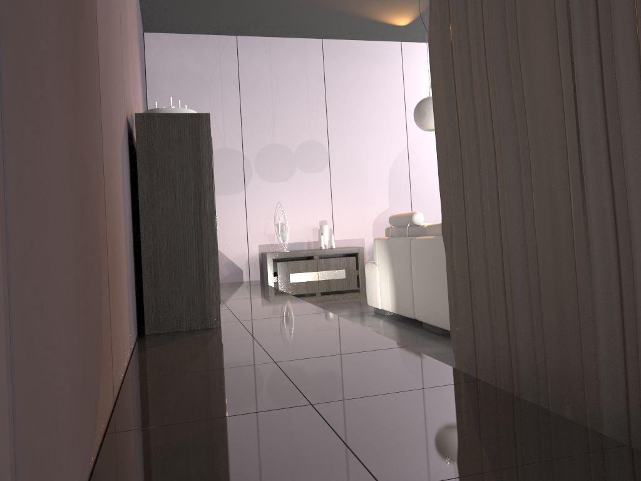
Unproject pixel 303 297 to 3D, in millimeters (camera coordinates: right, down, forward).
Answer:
(-176, 900, 5894)

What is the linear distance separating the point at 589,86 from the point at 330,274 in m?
4.75

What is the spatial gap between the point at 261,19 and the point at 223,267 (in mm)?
2672

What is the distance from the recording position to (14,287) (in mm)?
633

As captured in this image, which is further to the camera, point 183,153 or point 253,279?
point 253,279

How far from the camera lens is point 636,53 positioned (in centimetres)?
122

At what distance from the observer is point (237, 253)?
241 inches

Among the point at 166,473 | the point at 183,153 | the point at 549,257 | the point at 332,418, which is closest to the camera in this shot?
the point at 166,473

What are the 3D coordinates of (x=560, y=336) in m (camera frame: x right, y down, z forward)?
(0.64, 0.33, 1.47)

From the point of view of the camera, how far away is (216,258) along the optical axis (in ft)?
9.08

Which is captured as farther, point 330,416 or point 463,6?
point 463,6

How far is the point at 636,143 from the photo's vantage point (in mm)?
1216

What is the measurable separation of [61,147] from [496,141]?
1231 millimetres

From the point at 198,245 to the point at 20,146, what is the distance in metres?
2.08

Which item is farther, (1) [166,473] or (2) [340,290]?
(2) [340,290]

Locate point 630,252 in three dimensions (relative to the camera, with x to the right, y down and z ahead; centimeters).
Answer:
(70, 9, 125)

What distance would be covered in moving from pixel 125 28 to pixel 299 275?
3452 mm

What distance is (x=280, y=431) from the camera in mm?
1254

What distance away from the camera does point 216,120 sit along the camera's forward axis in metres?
6.13

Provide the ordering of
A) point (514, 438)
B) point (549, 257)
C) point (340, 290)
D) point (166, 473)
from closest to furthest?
point (166, 473)
point (514, 438)
point (549, 257)
point (340, 290)

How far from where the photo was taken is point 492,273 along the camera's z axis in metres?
1.74

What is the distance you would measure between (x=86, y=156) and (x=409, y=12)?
520cm

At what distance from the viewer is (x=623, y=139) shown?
123cm
